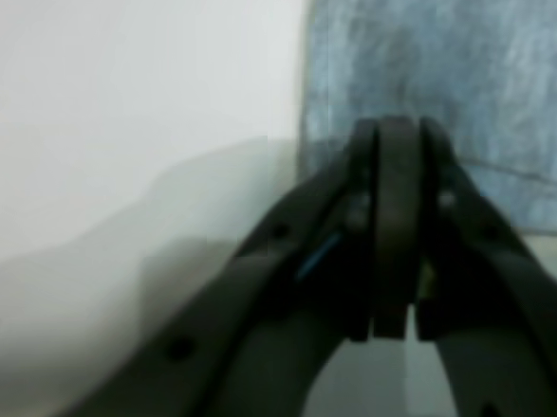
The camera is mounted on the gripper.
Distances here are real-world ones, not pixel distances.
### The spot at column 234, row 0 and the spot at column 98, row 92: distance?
4.3 centimetres

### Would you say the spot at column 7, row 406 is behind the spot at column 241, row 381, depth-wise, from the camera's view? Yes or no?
yes

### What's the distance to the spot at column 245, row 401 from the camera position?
6.9 centimetres

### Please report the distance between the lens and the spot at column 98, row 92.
14.4 centimetres

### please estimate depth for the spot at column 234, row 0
14.5 centimetres

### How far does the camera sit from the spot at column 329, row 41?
15.2 centimetres

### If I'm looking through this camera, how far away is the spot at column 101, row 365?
16.3 centimetres

